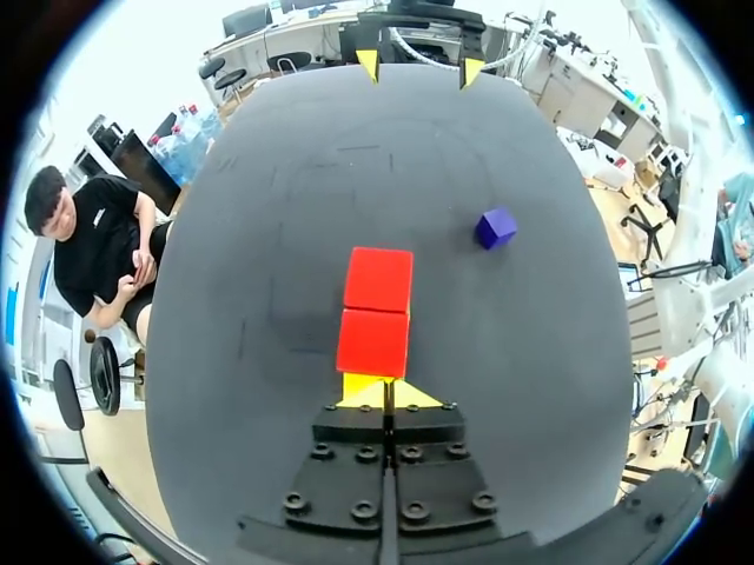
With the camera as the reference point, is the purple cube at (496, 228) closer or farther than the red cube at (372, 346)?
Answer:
farther
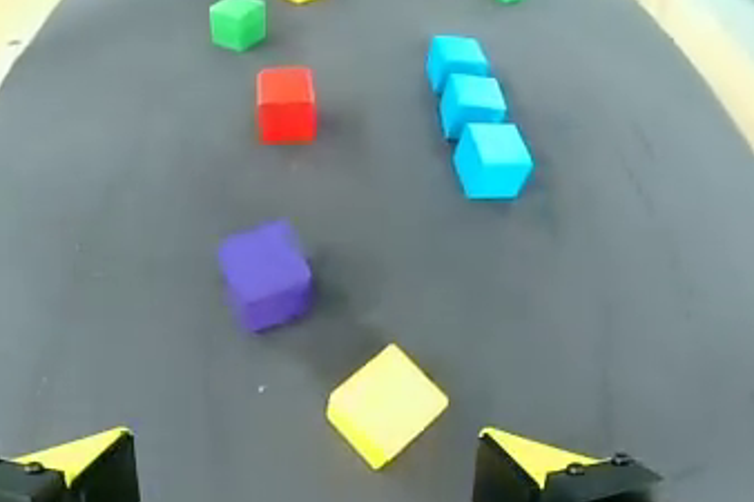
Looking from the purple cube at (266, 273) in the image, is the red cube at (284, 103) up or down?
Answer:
up
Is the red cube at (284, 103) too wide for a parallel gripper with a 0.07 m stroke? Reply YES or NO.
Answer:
NO
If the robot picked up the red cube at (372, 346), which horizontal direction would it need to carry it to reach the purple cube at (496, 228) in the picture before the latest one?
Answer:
right
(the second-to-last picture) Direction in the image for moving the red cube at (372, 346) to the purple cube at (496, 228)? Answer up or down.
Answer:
up
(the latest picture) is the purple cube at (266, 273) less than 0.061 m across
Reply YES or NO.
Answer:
YES
